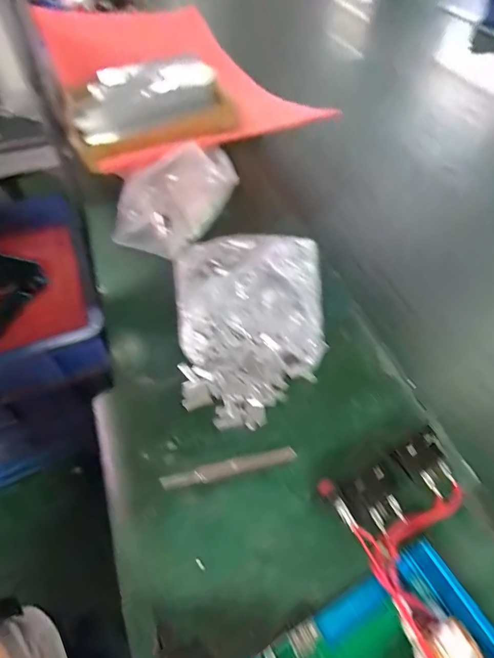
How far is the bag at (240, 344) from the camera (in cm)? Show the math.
Edges: (251, 234), (251, 430)
Actual size ~ 22.0 cm
Size in pixels = 430 - 234 = 196 px
Focal length ~ 400 px
Depth = focal length * actual size / size in pixels = 400 * 22.0 / 196 = 44.9 cm
